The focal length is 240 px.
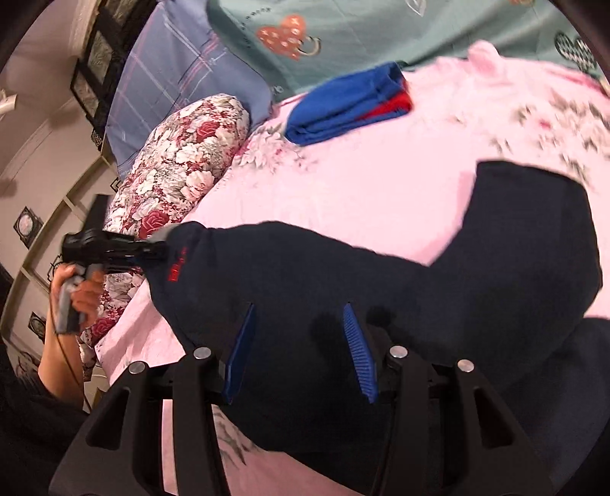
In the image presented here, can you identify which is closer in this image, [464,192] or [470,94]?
[464,192]

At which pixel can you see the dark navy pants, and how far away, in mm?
[343, 289], 161 mm

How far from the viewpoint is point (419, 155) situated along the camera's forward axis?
0.761ft

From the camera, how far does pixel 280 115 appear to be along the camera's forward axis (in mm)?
534

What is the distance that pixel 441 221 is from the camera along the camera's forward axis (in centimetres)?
17.2

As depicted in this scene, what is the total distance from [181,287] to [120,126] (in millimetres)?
1356

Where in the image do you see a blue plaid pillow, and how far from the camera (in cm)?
(171,84), 62.6 cm

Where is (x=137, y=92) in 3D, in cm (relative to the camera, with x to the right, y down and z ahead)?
(-75.1, -71.3, 68.6)

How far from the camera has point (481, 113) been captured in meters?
0.21

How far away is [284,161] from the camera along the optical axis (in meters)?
0.39

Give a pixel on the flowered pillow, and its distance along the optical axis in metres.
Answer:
[178,168], 0.488 metres

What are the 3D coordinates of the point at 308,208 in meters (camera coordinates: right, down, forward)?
(0.007, -0.049, 0.281)

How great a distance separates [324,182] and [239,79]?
498 mm

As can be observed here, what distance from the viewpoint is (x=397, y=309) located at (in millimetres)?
134

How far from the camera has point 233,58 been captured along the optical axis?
473 millimetres

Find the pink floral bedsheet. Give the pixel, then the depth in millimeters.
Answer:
[374,183], 246 millimeters

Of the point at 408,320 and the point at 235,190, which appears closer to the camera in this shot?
the point at 408,320

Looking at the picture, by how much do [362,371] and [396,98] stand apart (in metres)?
0.36

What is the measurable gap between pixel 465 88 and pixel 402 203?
249 millimetres

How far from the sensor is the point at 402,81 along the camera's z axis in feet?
0.97

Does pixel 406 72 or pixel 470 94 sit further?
pixel 406 72
